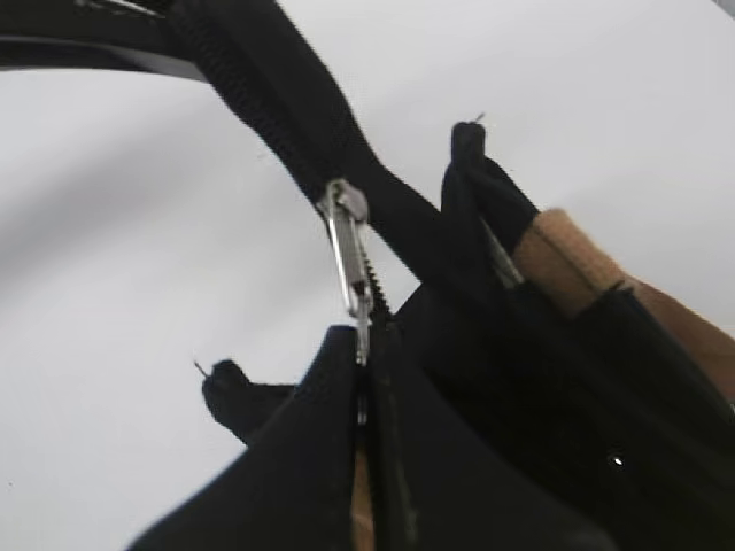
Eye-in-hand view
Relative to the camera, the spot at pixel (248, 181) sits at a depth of 40.0 centimetres.
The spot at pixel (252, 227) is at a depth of 38.5 centimetres.
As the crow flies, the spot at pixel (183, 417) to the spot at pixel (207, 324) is 5.8 centimetres.
